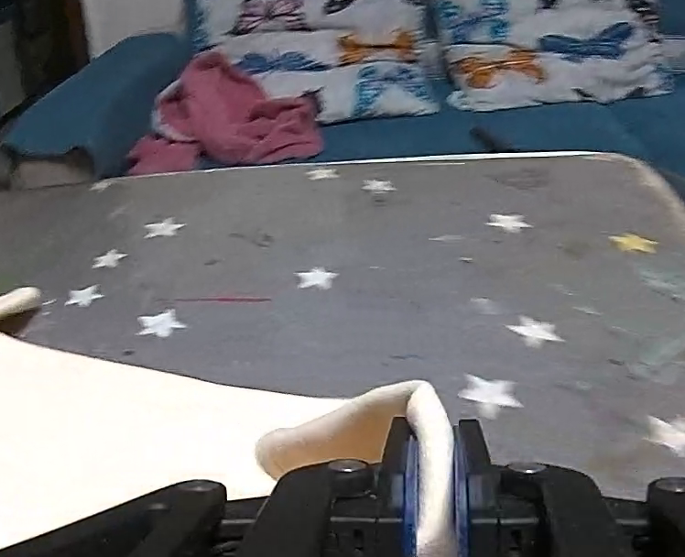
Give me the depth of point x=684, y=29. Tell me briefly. Point x=684, y=29 lies at roughly 1.63 m from the camera.
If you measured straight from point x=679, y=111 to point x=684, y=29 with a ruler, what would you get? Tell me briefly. The 3D distance between point x=679, y=111 and point x=684, y=29 comes to 0.33 m.
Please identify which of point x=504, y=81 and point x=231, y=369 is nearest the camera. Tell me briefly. Of point x=504, y=81 and point x=231, y=369, the one in front from the camera's view is point x=231, y=369.
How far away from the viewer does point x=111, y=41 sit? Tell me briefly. The camera is separated from point x=111, y=41 by 1.96 m.
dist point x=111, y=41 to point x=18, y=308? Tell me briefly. The segment joining point x=111, y=41 and point x=18, y=308 has a length of 1.80 m.
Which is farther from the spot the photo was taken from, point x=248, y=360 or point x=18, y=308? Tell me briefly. As for point x=248, y=360 and point x=18, y=308, the farther away is point x=18, y=308.
